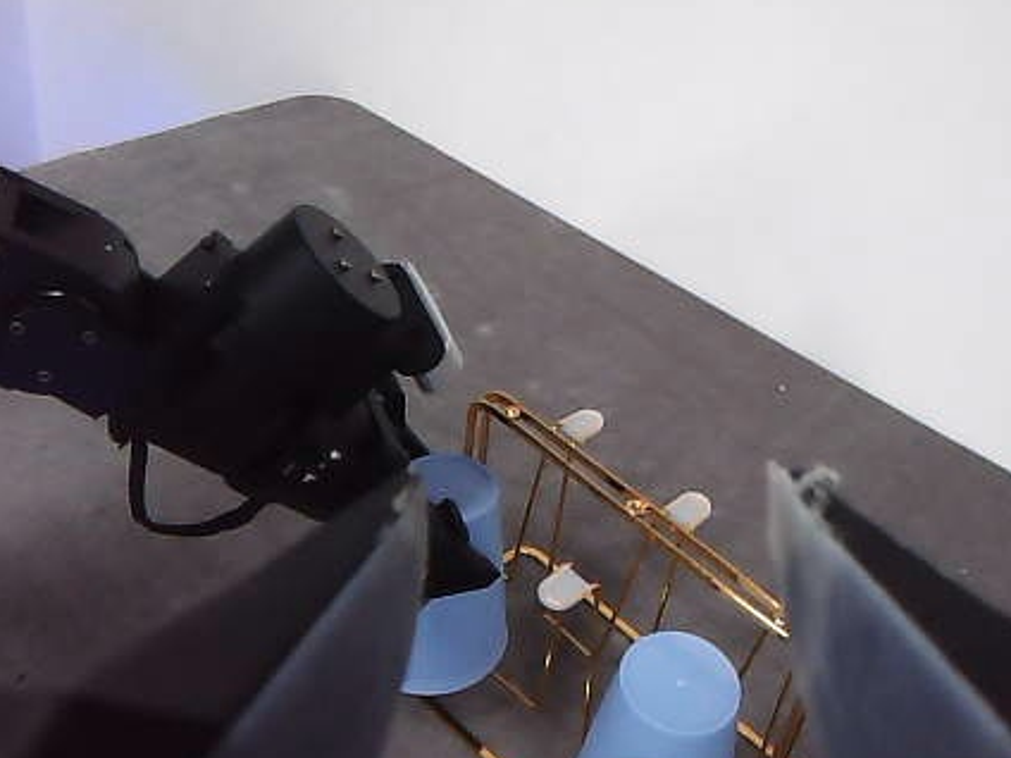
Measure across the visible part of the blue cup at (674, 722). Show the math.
Physical size ≈ 6.3 cm
Opposite edges: (597, 713), (735, 730)
Size in the image = √((735 - 597)² + (730 - 713)²) = 139 px
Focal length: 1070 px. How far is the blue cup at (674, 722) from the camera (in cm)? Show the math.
Depth = focal length · physical size / size in the image = 1070 · 6.3 / 139 = 48.5 cm
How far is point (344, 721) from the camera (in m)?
0.097
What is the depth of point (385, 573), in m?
0.105
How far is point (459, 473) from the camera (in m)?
0.497
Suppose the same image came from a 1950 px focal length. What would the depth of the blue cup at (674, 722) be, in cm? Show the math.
Depth = focal length · physical size / size in the image = 1950 · 6.3 / 139 = 88.4 cm
